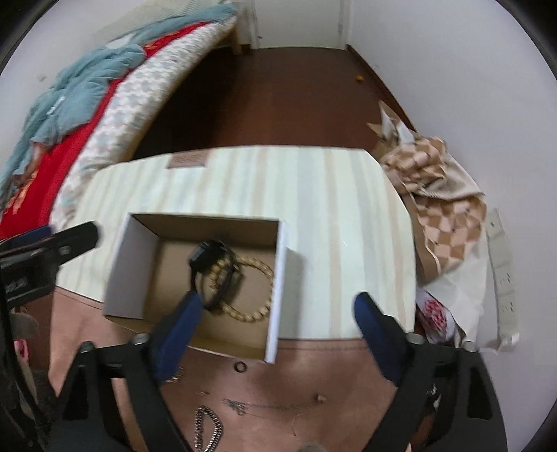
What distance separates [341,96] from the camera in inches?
41.35

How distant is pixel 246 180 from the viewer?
0.285 m

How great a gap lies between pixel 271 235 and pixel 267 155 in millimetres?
148

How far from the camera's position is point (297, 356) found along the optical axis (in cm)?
20.0

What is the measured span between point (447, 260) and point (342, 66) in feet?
5.354

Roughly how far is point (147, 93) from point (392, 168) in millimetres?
765

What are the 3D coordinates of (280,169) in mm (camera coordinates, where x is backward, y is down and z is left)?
(-288, -93, -4)

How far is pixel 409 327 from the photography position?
20.6 centimetres

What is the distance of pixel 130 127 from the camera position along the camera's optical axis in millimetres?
416

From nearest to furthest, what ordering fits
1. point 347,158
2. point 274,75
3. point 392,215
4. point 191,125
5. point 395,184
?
point 392,215 < point 347,158 < point 395,184 < point 191,125 < point 274,75

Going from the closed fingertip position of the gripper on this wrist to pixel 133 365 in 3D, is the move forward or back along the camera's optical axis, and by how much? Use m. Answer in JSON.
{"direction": "back", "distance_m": 0.075}

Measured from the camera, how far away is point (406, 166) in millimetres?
480

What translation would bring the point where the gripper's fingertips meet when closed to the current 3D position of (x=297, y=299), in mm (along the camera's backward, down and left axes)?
(-95, 31, -20)

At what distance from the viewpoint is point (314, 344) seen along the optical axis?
20.4 centimetres

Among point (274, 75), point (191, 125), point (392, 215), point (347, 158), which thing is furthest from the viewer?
point (274, 75)

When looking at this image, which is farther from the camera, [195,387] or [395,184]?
[395,184]

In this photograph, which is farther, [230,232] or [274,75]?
[274,75]

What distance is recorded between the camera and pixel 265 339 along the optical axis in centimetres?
20.8

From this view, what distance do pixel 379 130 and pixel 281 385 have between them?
81.0 centimetres

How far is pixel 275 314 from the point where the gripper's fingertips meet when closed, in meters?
0.032

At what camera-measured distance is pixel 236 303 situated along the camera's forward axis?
0.734 feet

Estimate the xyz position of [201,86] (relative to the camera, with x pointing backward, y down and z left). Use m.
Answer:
(-1.197, -1.081, 0.550)

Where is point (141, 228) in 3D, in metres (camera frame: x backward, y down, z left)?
(-0.219, -0.009, 0.162)

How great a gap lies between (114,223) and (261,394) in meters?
0.326

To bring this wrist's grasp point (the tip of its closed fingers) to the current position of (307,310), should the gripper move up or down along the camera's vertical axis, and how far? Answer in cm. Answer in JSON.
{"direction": "down", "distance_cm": 4.2}

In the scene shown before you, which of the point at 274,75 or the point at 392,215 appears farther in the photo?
the point at 274,75

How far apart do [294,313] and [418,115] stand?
3.589 ft
